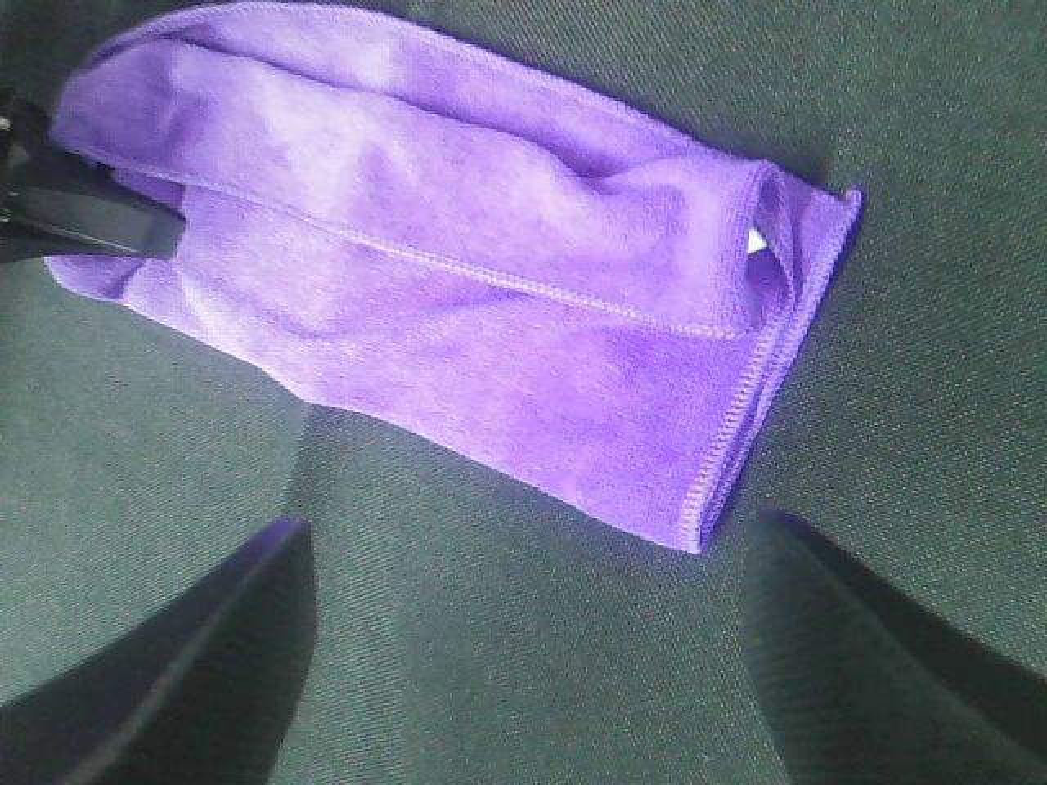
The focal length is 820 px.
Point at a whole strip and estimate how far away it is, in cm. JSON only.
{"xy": [489, 311], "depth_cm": 27.5}
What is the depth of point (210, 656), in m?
0.08
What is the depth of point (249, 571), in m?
0.10
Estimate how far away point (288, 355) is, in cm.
30.6
